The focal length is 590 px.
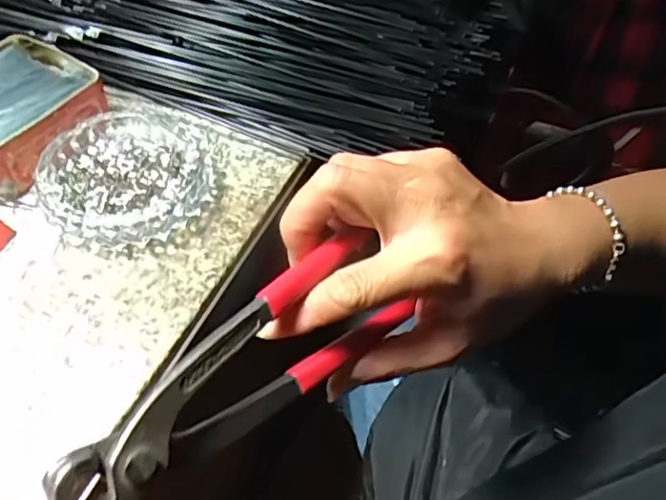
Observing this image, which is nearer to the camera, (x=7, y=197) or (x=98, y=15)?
(x=7, y=197)

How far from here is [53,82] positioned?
1.589ft

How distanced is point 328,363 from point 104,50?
0.392m

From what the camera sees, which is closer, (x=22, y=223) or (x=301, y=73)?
(x=22, y=223)

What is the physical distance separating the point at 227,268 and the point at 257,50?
0.718 ft

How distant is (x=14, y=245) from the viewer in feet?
1.387

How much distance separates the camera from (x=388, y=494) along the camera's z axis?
0.526 metres

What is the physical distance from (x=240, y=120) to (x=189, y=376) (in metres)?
0.353

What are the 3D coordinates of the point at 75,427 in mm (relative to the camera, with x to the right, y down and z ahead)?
(-156, 107, 357)

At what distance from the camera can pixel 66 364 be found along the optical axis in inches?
14.93

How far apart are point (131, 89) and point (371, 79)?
212 millimetres

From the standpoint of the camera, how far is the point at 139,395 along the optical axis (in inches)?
14.29

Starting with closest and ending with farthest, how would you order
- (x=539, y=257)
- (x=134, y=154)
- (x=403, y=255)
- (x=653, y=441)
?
1. (x=403, y=255)
2. (x=539, y=257)
3. (x=653, y=441)
4. (x=134, y=154)

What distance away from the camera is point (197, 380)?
20.1cm

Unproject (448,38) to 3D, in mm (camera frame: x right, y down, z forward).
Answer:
(115, -209, 584)

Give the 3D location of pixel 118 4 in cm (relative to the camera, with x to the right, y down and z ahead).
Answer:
(-19.3, -22.2, 53.3)

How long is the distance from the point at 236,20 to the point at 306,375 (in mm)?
412

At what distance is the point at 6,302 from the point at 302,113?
26.8 cm

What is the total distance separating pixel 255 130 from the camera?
511mm

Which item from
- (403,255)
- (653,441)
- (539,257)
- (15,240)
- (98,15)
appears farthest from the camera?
(98,15)

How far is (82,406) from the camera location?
36.5cm

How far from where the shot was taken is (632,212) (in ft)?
1.031

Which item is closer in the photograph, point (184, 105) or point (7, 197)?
point (7, 197)
